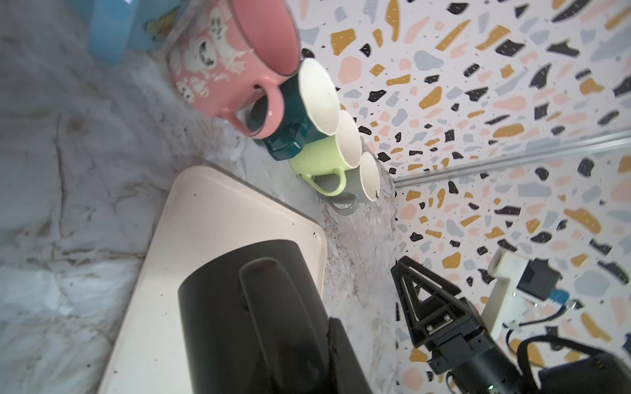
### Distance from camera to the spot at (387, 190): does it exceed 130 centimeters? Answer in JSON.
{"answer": false}

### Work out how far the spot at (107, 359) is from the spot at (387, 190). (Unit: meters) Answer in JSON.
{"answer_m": 0.738}

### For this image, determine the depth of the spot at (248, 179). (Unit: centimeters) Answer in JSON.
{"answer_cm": 30.8}

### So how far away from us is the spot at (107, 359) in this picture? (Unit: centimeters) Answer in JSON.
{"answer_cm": 17.8}

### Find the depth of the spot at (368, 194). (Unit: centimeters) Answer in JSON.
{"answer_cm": 39.1}

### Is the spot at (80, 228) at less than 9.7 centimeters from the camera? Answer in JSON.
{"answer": false}

